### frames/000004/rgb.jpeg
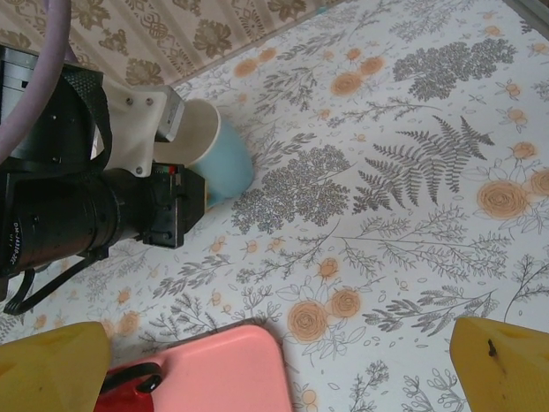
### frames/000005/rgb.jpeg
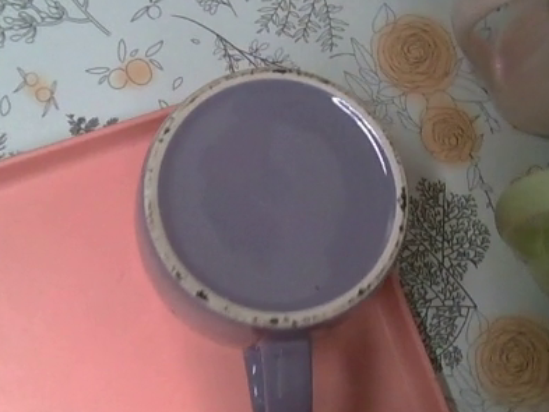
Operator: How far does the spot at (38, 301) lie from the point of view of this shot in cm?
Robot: 21.5
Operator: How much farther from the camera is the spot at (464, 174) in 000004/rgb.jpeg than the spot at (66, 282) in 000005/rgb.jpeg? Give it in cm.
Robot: 12.4
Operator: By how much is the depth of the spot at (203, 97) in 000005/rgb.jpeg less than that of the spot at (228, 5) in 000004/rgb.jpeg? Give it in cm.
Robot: 39.4
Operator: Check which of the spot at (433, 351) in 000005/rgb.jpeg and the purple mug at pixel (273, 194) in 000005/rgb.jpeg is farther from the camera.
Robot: spot at (433, 351) in 000005/rgb.jpeg
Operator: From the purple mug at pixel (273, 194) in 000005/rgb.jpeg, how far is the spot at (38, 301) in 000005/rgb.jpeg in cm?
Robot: 12.3
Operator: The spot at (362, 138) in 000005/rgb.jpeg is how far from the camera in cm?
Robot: 15.8
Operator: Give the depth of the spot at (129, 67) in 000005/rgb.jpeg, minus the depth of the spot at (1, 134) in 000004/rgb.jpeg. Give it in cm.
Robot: 9.7
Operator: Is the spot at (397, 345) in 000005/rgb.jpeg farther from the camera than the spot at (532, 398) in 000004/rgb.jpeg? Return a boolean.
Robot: true
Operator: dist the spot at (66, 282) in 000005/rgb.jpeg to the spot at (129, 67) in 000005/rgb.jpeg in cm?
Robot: 10.0
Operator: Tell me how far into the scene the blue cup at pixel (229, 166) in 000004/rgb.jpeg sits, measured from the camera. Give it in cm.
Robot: 37.2
